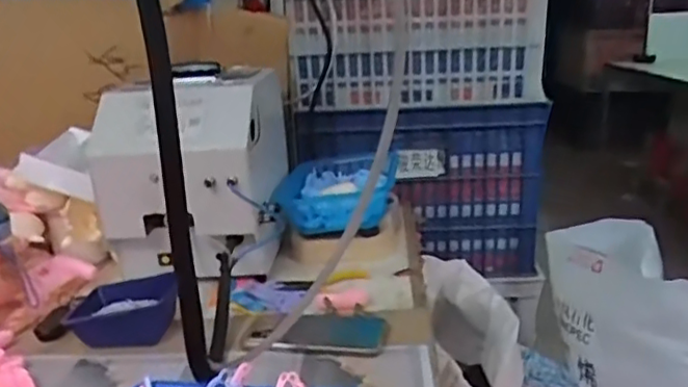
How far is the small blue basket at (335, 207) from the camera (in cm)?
105.8
